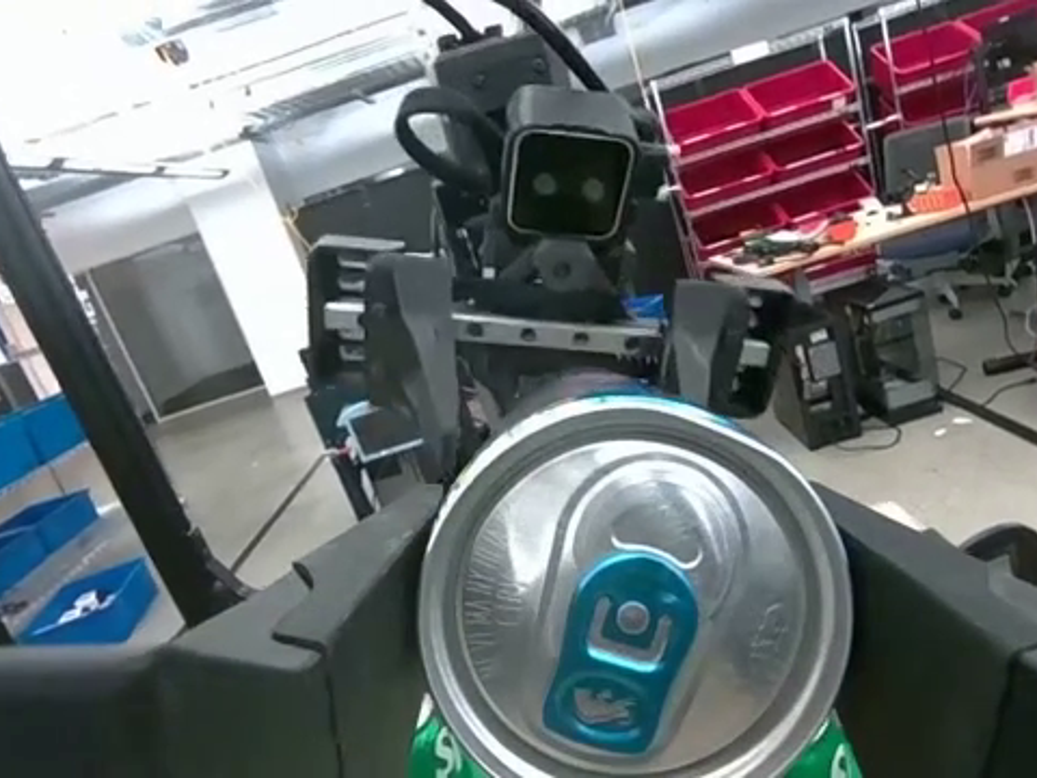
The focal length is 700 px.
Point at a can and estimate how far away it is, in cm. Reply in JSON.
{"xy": [636, 591], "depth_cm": 8.5}
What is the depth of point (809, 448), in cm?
294.2
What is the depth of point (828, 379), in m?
2.87
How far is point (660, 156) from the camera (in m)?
0.27
